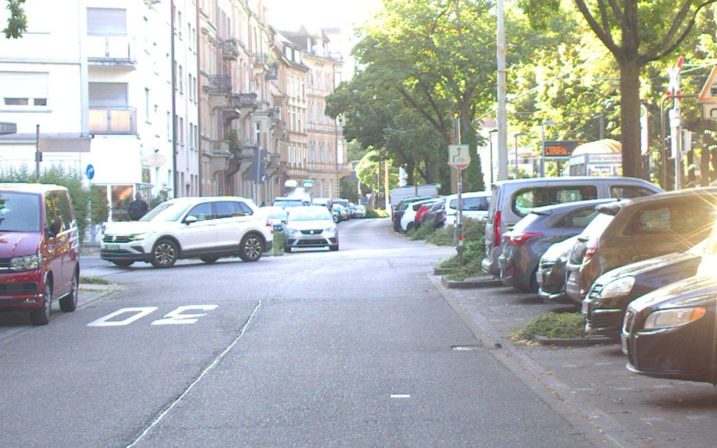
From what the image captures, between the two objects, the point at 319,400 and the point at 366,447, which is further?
the point at 319,400

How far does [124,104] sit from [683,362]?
219 feet

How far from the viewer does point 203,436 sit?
1308cm

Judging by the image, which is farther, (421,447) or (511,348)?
(511,348)

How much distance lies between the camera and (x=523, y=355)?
2093 centimetres

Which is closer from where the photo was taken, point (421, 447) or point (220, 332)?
point (421, 447)

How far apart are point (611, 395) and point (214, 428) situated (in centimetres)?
370

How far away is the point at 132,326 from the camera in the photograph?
26442 mm

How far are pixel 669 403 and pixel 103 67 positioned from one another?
61.5m

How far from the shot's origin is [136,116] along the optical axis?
262 ft

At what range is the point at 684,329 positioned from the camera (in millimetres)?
14398

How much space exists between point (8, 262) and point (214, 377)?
24.7 feet

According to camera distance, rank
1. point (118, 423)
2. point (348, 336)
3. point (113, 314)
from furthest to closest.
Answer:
point (113, 314)
point (348, 336)
point (118, 423)

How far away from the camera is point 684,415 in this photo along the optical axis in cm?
1406

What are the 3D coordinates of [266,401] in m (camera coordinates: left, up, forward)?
(0.73, -1.39, 15.63)

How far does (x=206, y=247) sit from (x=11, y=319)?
72.6ft

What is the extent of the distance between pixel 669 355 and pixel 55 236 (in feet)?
48.3

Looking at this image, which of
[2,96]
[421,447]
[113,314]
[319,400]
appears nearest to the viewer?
[421,447]

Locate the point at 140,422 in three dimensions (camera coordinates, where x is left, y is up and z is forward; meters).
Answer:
(1.55, -1.41, 14.15)

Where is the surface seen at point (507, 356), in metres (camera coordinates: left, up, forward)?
(-1.55, -1.37, 20.63)

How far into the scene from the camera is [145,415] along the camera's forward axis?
47.8 ft

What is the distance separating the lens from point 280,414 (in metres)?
14.5

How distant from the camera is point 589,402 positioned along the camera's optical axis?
1530cm
